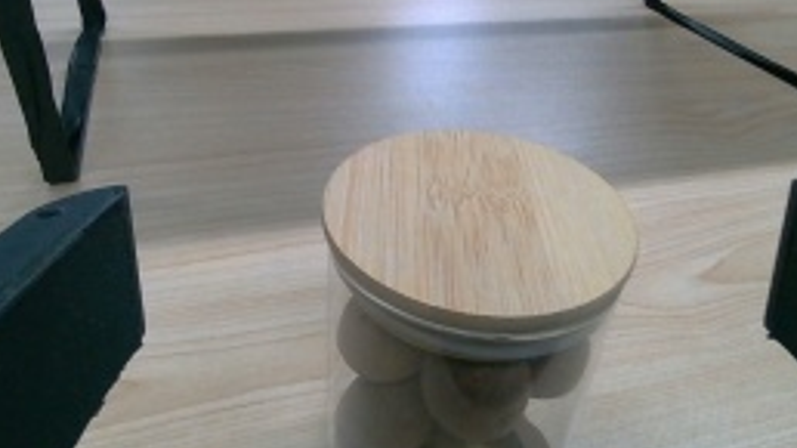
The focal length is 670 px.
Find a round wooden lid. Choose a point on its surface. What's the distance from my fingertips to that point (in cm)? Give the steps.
Where the fingertips would meet: pixel (444, 205), depth ≈ 11.2 cm
Round wooden lid: pixel (539, 261), depth ≈ 11.9 cm
Ahead = object depth - fingertip depth = 11.9 - 11.2 = 0.7 cm
Right of the fingertips ≈ 1.8 cm
Down from the fingertips ≈ 1.0 cm
Straight-line distance = sqrt(ahead^2 + right^2 + down^2) = sqrt(0.7^2 + 1.8^2 + 1.0^2) = 2.2 cm
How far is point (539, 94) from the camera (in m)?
0.386
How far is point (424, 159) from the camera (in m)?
0.147
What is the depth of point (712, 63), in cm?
45.4
